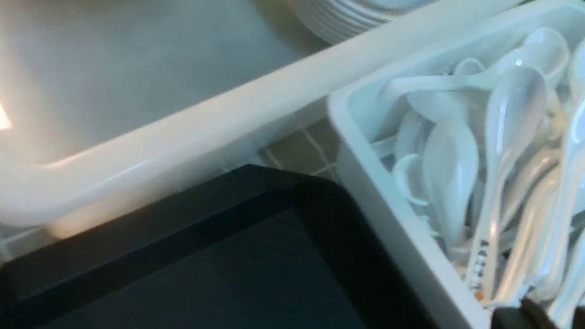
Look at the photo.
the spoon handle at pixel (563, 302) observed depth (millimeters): 361
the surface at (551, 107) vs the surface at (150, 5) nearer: surface at (551, 107)
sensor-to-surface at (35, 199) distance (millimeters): 258
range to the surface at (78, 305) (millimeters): 369
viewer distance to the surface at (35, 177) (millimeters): 262
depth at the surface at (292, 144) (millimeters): 470
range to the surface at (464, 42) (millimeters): 434
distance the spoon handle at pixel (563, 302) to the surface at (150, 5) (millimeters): 392
